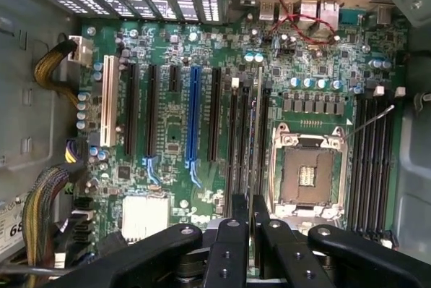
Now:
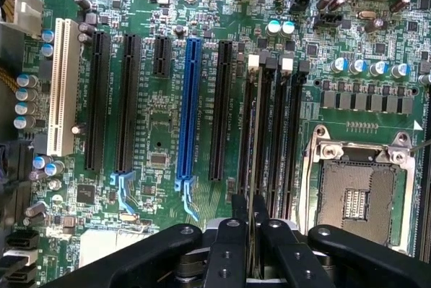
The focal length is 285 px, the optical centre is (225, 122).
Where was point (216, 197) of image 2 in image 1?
[212, 173]
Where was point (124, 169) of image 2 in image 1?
[151, 155]
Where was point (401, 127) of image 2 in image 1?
[338, 123]
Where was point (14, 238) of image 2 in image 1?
[78, 202]
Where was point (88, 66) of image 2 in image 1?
[124, 85]
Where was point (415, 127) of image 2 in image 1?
[347, 123]
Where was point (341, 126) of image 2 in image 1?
[296, 123]
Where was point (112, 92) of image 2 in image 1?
[141, 103]
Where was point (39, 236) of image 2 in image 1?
[93, 202]
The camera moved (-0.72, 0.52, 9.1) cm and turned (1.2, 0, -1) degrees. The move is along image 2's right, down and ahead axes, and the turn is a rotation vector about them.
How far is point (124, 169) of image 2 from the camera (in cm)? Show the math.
Match in image 1: (151, 155)
Lens distortion: small
Corrected for the turn = (151, 155) rotated by (-1.2, 0, 1) degrees = (150, 160)
Shift in x = 150 - 124 = 26 px
Pixels from centre = 150 - 225 = -75 px
Depth = (focal length * move right - pixels from centre * move ahead) / shift = (285 * (-0.72) - (-75) * 9.1) / 26 = (-205.2 - (-682.5)) / 26 = 477.3 / 26 = 18.4 cm
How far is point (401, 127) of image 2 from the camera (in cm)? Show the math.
Match in image 1: (338, 123)
Lens distortion: small
Corrected for the turn = (338, 123) rotated by (-1.2, 0, 1) degrees = (338, 131)
Shift in x = 338 - 401 = -63 px
Pixels from centre = 338 - 225 = 113 px
Depth = (focal length * move right - pixels from centre * move ahead) / shift = (285 * (-0.72) - 113 * 9.1) / (-63) = (-205.2 - 1028.3) / (-63) = -1233.5 / (-63) = 19.6 cm
